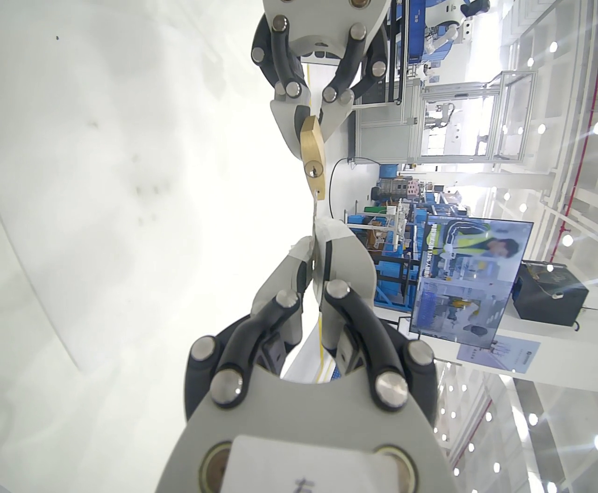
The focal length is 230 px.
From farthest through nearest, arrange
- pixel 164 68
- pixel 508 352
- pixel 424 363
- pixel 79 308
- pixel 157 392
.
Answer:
pixel 508 352
pixel 157 392
pixel 164 68
pixel 79 308
pixel 424 363

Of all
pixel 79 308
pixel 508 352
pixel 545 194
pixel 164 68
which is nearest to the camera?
pixel 79 308

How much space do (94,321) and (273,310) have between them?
0.712ft

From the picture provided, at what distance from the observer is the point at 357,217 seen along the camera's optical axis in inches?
127.50

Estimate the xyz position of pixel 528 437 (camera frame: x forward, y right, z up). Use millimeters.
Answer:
(3230, 3680, -3350)

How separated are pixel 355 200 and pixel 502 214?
130.62 inches

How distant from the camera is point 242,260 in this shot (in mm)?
369

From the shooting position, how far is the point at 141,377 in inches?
9.28

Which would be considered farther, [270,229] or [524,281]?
[524,281]

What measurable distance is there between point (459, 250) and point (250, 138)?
80.18 inches

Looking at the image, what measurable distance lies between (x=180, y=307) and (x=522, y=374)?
11.064 ft

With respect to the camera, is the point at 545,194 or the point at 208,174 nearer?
the point at 208,174

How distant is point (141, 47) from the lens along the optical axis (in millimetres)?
190

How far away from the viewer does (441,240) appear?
73.44 inches

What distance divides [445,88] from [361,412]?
294.5cm

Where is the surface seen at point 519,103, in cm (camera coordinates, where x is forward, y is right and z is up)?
(200.4, 204.9, 126.6)

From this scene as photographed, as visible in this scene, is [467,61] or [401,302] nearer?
[401,302]

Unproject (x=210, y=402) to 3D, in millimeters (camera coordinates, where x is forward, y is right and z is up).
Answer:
(60, -27, -47)

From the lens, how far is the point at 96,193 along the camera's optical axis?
180 mm

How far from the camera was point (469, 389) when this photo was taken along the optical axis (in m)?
4.62

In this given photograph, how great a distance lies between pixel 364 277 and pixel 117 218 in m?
0.23

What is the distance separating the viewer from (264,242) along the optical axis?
0.42 metres

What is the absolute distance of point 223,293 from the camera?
0.34 metres
